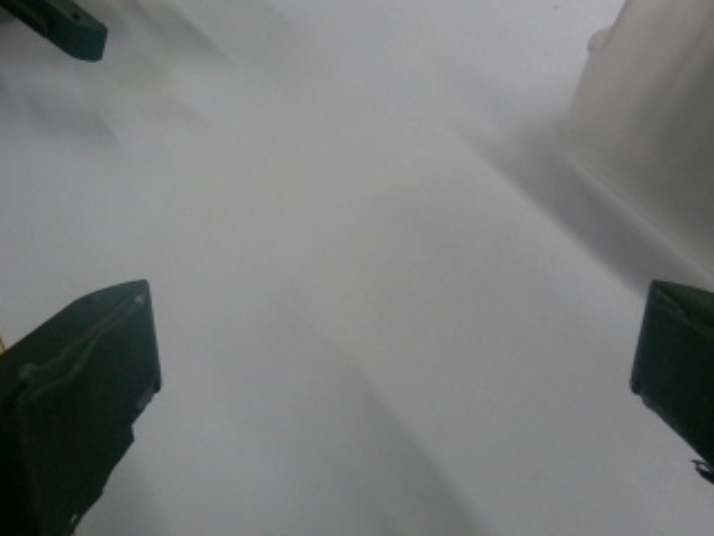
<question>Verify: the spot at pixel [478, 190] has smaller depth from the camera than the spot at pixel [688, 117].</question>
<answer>Nope.</answer>
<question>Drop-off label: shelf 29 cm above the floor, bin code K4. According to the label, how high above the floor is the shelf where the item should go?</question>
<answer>29 cm</answer>
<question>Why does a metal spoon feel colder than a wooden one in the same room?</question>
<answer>Metal conducts heat away from your hand faster than wood does.</answer>
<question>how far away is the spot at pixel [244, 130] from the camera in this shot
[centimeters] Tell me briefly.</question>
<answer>24.5 centimetres from the camera.</answer>
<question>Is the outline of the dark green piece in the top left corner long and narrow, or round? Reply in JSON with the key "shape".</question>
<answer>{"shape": "long and narrow"}</answer>
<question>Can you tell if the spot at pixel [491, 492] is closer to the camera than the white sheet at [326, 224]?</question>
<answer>Yep.</answer>
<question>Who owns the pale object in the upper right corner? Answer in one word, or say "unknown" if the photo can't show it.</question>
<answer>Unknown</answer>
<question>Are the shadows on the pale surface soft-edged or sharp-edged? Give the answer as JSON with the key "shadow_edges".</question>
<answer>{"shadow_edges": "soft"}</answer>
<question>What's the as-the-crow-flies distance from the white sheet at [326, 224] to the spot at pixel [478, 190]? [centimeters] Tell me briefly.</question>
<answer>7.5 centimetres</answer>
